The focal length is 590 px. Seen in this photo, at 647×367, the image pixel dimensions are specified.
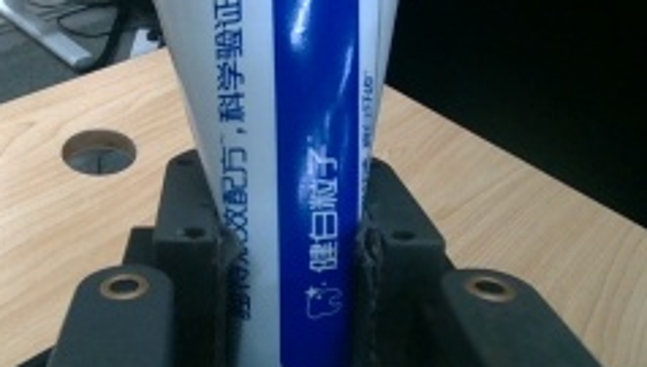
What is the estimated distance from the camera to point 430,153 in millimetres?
457

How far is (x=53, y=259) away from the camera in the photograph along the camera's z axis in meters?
0.30

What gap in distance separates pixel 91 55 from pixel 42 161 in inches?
49.95

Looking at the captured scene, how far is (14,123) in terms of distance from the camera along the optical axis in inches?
14.81

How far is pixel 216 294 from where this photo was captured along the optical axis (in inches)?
3.04

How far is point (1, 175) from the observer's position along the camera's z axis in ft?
1.11

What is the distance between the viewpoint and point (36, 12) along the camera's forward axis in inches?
63.97

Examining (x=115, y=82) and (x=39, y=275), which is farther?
(x=115, y=82)

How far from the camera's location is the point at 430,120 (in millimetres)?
493

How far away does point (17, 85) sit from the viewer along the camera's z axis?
1377 millimetres

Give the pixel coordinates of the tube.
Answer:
(300, 153)

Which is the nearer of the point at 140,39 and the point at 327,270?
the point at 327,270

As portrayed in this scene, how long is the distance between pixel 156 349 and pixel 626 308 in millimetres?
380

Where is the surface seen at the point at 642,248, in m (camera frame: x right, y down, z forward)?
(0.212, 0.045, 0.429)

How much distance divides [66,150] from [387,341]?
0.35m

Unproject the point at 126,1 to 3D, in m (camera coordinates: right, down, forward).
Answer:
(-0.598, -0.553, 1.742)

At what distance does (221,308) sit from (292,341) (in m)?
0.01

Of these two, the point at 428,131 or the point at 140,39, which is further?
the point at 140,39
